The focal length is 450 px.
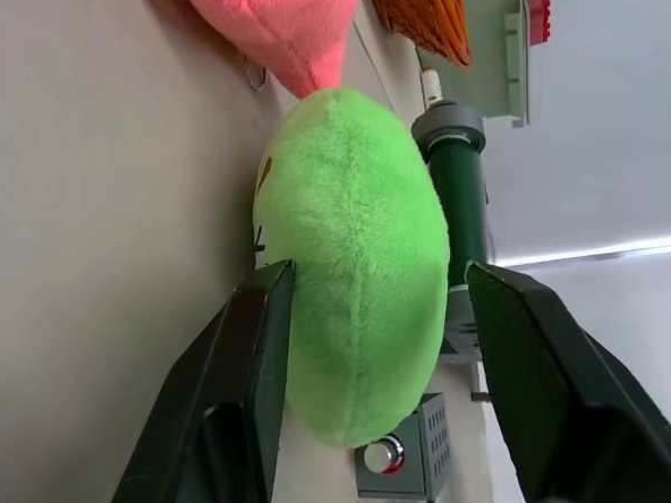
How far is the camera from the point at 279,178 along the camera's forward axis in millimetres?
114

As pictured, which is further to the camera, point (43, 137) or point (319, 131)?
point (319, 131)

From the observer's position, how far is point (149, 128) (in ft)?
0.353

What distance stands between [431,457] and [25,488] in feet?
0.522

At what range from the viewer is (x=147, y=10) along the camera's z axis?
11.2 cm

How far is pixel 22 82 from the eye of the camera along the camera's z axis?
7.9cm

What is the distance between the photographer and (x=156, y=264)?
0.102 m

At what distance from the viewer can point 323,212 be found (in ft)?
0.342

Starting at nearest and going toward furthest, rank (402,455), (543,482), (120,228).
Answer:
(543,482) < (120,228) < (402,455)

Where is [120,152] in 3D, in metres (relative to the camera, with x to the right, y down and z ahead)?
(-0.048, -0.022, 0.099)

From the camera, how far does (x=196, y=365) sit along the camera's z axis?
0.070m

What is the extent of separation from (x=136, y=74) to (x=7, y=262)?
0.185ft

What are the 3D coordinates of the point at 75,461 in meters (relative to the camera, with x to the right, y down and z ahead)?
(-0.045, 0.037, 0.078)

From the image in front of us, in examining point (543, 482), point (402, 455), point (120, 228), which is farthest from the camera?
point (402, 455)

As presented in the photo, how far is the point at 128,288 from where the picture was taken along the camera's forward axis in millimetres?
94

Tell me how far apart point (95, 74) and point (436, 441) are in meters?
0.194

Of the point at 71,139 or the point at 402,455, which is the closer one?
the point at 71,139

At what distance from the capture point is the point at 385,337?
0.105 metres

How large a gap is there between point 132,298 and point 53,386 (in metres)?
0.023

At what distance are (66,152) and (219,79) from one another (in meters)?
0.066

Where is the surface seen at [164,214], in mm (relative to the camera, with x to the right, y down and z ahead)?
(-41, -9, 107)

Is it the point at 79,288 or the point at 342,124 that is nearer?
the point at 79,288

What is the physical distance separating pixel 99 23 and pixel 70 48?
12mm
